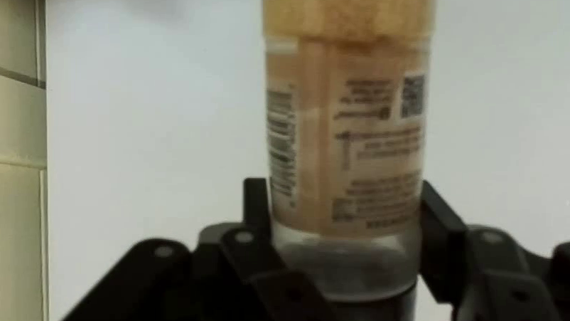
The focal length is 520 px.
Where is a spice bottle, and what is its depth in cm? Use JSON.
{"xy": [347, 125], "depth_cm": 12.4}
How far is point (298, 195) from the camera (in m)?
0.13
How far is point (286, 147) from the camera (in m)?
0.13
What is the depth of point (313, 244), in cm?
13.4
